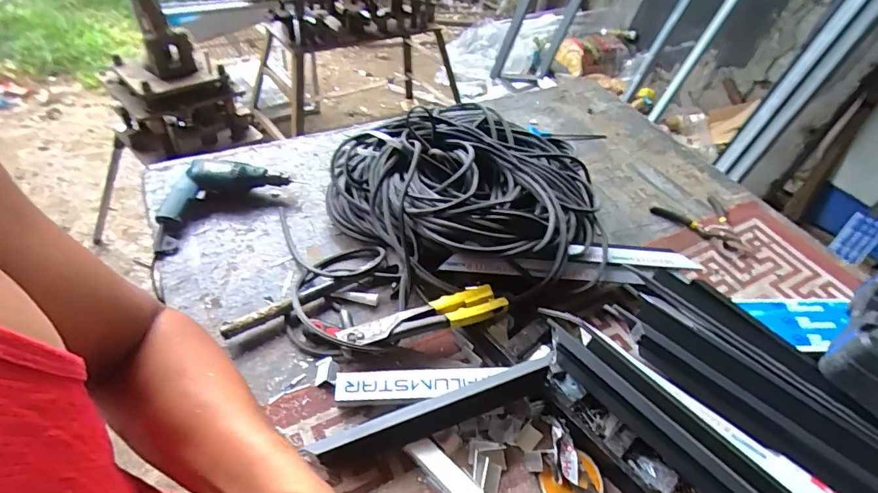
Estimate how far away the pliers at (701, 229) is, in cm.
97.4
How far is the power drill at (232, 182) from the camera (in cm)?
88.6
